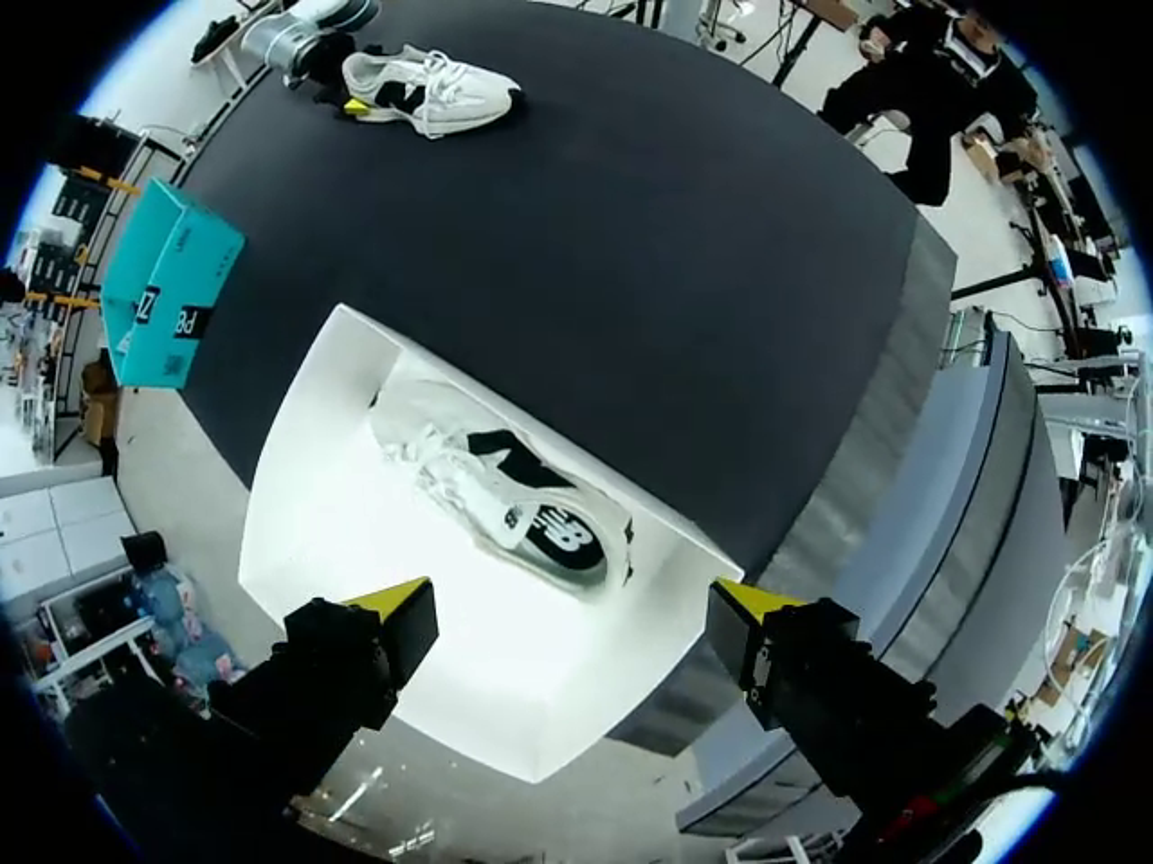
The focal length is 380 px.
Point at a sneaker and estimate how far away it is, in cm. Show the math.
Pixel: (530, 513)
Opposite edges: (471, 531), (531, 448)
Size in the image = sqrt((531 - 471)^2 + (531 - 448)^2) = 102 px
Actual size ≈ 9.0 cm
Depth = focal length * actual size / size in the image = 380 * 9.0 / 102 = 33.5 cm
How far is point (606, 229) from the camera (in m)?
0.37
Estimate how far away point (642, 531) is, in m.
0.39
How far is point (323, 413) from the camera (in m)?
0.31
